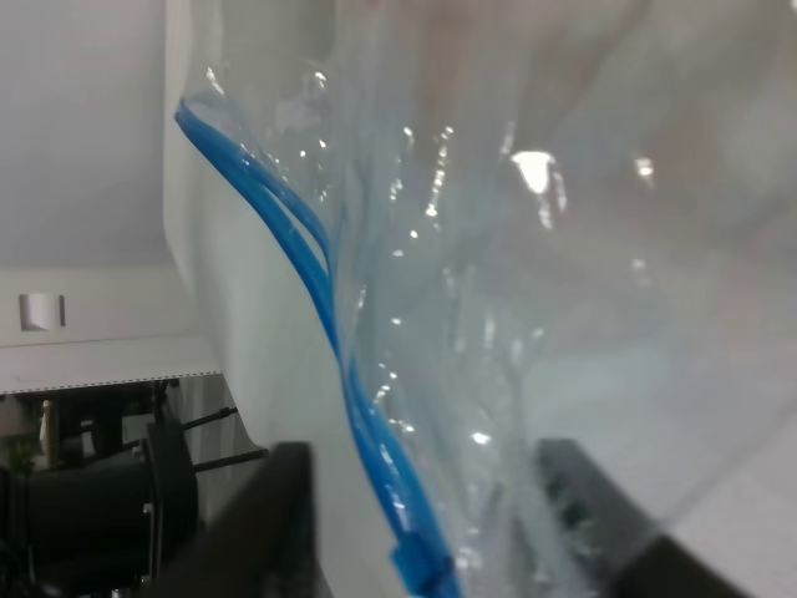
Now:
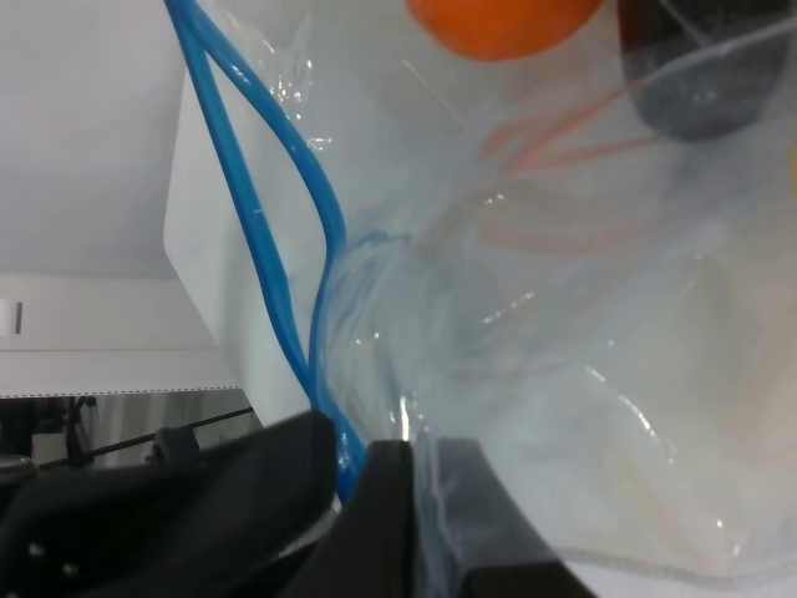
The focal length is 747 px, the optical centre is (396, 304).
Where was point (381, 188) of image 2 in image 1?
[312, 158]
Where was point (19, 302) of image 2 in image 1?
[60, 295]
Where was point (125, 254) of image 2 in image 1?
[134, 243]
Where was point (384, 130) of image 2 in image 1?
[310, 93]
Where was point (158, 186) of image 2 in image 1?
[158, 171]
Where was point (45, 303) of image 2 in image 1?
[85, 295]
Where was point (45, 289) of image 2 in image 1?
[83, 281]
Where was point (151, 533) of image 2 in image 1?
on the gripper
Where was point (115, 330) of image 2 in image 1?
[156, 317]
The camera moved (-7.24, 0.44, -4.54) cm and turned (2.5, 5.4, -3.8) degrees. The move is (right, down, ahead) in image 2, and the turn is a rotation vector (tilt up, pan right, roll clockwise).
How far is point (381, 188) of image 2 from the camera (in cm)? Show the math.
Same point in image 1: (312, 158)
Lens distortion: small
With the camera's turn undone = (312, 158) rotated by (-2.5, -5.4, 3.8) degrees = (250, 182)
Disparity in x = 250 - 381 = -131 px
Pixels from centre = 250 - 396 = -146 px
Depth = (focal length * move right - pixels from centre * move ahead) / disparity = (747 * (-7.24) - (-146) * (-4.54)) / (-131) = (-5408.28 - 662.84) / (-131) = -6071.12 / (-131) = 46.3 cm
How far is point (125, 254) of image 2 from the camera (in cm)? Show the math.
Same point in image 1: (134, 243)
Lens distortion: small
With the camera's turn undone = (134, 243) rotated by (-2.5, -5.4, 3.8) degrees = (57, 254)
Disparity in x = 57 - 125 = -68 px
Pixels from centre = 57 - 396 = -339 px
Depth = (focal length * move right - pixels from centre * move ahead) / disparity = (747 * (-7.24) - (-339) * (-4.54)) / (-68) = (-5408.28 - 1539.06) / (-68) = -6947.34 / (-68) = 102.2 cm
